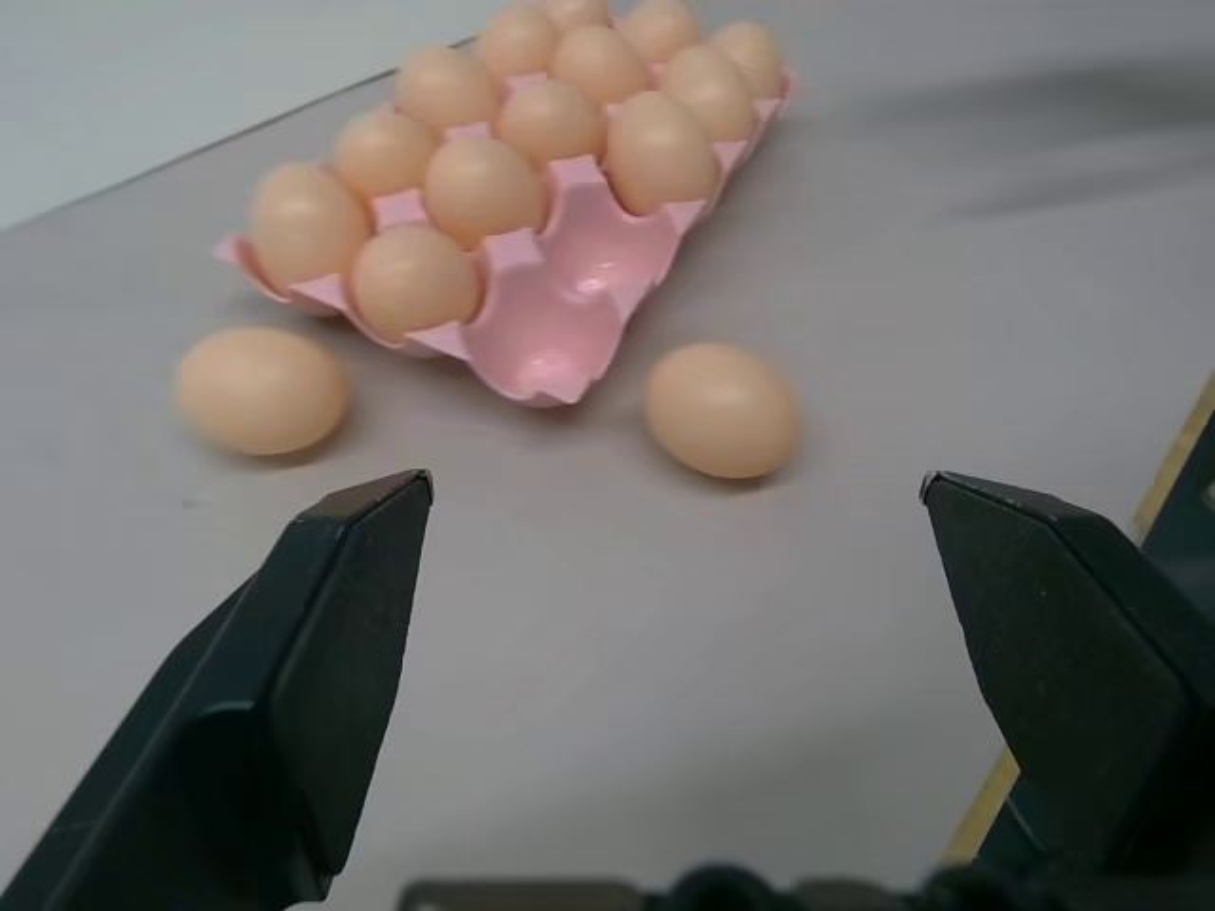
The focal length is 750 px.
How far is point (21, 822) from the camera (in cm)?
16.1
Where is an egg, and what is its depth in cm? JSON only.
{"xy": [724, 412], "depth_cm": 20.1}
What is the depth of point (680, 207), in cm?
25.7
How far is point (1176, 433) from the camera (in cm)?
23.9
